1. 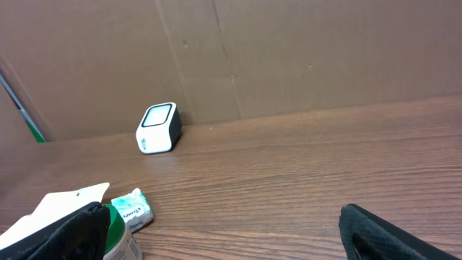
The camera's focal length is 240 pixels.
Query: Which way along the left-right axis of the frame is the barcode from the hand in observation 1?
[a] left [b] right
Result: a
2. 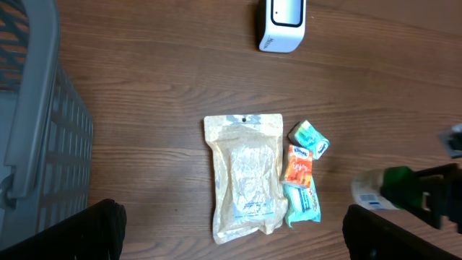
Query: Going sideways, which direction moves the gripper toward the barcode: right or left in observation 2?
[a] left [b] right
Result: b
